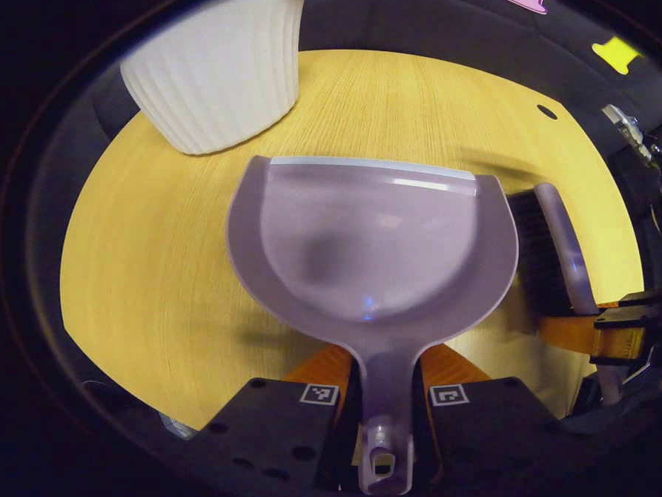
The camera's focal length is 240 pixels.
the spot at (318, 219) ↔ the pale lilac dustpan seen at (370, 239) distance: 0.039 metres
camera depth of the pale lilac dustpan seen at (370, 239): 0.156 metres
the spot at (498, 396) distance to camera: 0.053 metres
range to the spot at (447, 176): 0.151 metres
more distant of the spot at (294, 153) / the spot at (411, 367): the spot at (294, 153)
